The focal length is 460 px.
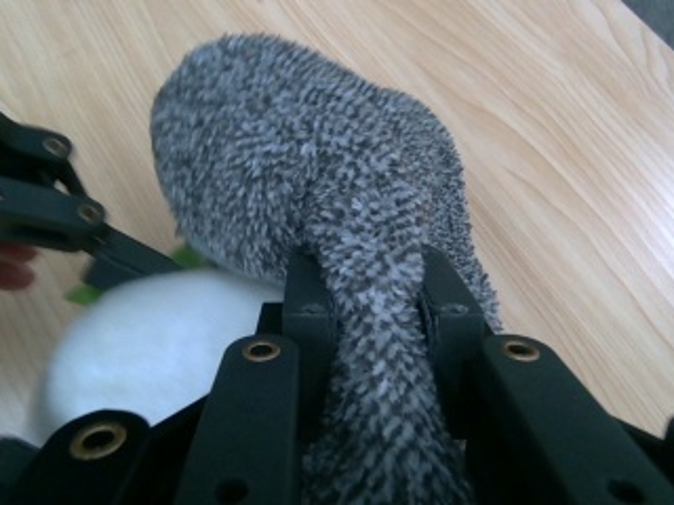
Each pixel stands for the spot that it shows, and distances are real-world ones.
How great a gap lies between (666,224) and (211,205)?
245 mm

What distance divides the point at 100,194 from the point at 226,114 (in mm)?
152

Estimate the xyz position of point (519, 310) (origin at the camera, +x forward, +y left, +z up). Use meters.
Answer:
(0.223, -0.088, -0.028)

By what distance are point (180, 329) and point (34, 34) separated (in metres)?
0.245

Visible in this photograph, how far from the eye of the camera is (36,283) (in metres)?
0.210

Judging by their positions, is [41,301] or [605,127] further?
[605,127]

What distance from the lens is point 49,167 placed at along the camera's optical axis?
14.1 centimetres

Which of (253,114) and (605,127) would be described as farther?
(605,127)

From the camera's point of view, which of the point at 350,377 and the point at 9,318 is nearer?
the point at 350,377

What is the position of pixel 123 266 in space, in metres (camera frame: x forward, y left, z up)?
(0.134, 0.063, -0.004)

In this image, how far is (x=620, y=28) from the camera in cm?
28.4

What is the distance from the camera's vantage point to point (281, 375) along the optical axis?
6.5 centimetres

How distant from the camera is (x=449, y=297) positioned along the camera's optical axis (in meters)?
0.080

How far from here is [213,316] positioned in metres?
0.107

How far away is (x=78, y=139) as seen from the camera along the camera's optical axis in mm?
234

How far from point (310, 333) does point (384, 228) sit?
25 millimetres

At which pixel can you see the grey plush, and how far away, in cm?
(302, 158), 9.6 cm

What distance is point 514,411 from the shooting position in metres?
0.059
